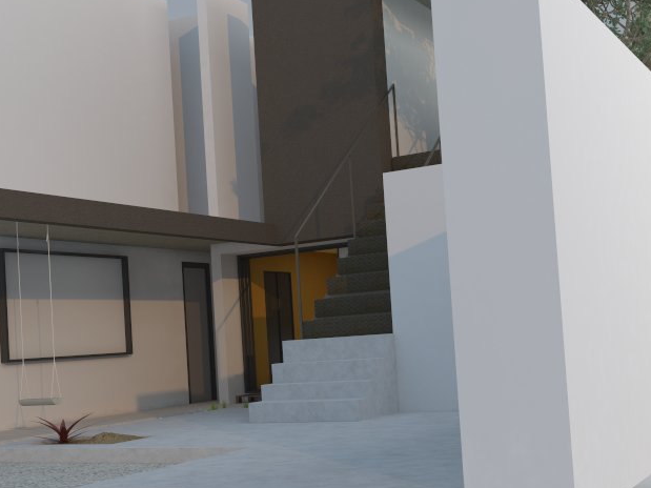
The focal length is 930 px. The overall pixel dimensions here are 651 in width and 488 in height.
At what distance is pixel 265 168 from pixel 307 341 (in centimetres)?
377

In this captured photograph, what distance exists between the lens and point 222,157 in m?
13.1

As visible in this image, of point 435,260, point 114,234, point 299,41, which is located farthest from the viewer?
point 299,41

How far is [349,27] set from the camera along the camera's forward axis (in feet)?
38.0

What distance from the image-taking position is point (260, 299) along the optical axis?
532 inches

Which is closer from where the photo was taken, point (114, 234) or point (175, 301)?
point (114, 234)

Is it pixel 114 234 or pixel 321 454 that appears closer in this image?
pixel 321 454

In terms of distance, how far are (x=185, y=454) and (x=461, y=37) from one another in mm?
4002

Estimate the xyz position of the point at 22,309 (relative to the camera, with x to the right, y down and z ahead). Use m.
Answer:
(-3.46, 0.76, 10.96)

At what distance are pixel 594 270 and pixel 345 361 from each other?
14.8 ft

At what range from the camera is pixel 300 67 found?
11.9 metres

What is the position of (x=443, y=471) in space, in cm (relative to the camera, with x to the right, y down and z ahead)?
(60, 116, 465)

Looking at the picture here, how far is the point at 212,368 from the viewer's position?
13772 mm

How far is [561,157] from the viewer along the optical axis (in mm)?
3900

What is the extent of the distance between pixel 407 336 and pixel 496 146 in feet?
15.8

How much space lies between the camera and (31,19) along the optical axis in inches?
457

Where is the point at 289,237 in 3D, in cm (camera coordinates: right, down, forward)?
(-45, -8, 1189)

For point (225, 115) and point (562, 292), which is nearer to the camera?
point (562, 292)

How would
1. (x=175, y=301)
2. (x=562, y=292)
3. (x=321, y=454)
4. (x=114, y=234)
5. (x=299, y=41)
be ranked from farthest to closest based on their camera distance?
(x=175, y=301) → (x=299, y=41) → (x=114, y=234) → (x=321, y=454) → (x=562, y=292)

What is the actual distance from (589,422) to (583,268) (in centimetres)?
67

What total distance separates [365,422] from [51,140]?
6.00m

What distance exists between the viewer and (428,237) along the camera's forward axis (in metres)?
8.49

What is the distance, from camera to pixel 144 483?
5070mm
